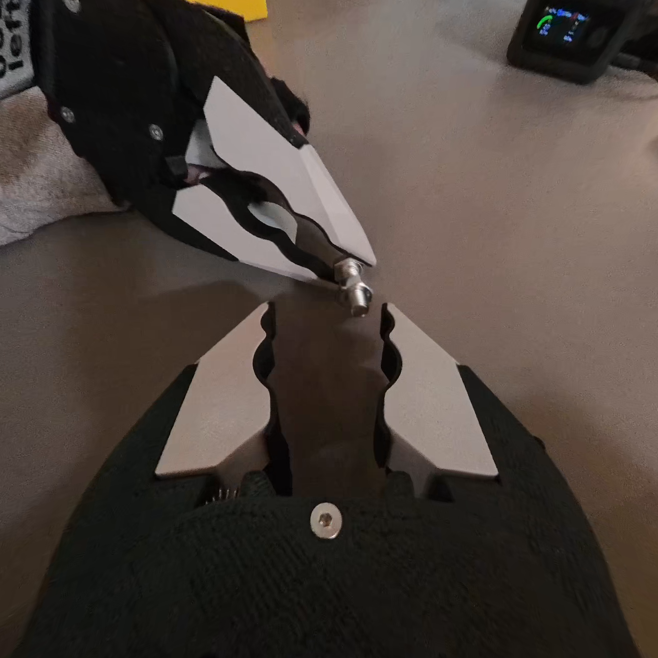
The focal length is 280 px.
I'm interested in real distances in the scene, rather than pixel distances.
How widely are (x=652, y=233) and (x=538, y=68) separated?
167 mm

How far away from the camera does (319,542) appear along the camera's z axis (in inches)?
1.87

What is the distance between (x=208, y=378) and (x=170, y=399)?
12 mm

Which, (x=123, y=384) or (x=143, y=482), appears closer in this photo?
(x=143, y=482)

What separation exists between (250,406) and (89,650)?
0.153 ft

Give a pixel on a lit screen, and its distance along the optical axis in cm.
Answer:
[566, 39], 20.7 cm

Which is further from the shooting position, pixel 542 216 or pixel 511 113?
pixel 511 113

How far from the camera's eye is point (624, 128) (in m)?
0.205

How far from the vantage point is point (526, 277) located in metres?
0.167

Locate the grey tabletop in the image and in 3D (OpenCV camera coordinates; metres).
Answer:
[498,213], at (0.114, -0.077, 0.185)

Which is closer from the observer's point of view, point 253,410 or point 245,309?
point 253,410

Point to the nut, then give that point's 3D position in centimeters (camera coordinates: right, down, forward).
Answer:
(356, 288), at (1.3, -2.0, 13.4)

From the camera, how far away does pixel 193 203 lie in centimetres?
14.0

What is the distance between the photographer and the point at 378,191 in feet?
0.649

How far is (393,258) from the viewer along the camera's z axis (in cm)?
17.7

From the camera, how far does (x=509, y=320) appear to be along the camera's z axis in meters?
0.158

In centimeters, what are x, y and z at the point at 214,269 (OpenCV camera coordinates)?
(-7.5, -3.9, 18.2)

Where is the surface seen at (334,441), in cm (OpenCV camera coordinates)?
(0.3, 5.7, 14.0)

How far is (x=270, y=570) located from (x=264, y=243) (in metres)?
0.134

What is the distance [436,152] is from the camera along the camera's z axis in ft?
0.682

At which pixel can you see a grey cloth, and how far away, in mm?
(35,171), 171 mm
